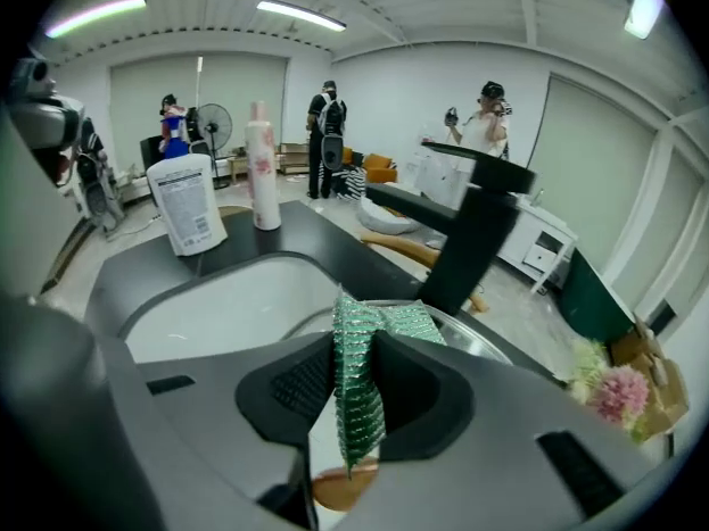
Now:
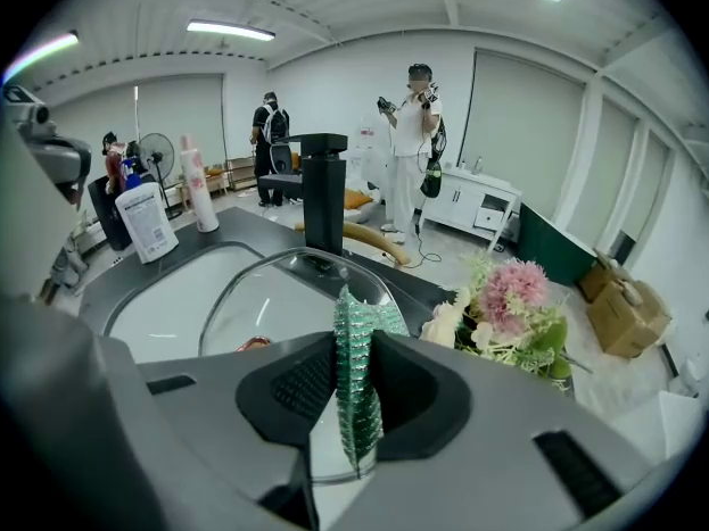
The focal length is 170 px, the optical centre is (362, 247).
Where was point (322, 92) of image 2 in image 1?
[387, 92]
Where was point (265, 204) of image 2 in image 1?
[313, 194]
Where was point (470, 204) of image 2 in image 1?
[524, 237]
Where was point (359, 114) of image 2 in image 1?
[422, 120]
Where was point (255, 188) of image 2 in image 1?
[305, 175]
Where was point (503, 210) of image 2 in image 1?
[556, 252]
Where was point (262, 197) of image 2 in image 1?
[311, 186]
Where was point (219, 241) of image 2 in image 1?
[280, 249]
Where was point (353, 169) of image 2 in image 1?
[407, 175]
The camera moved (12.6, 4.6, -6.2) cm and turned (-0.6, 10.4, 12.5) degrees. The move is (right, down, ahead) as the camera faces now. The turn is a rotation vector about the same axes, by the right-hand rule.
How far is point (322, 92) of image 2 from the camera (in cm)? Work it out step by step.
Match in image 1: (387, 92)
Lens distortion: too large to triangulate
Estimated depth ≈ 234.4 cm
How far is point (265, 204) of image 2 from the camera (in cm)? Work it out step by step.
Match in image 1: (313, 194)
Lens distortion: too large to triangulate
Estimated depth ≈ 250.4 cm
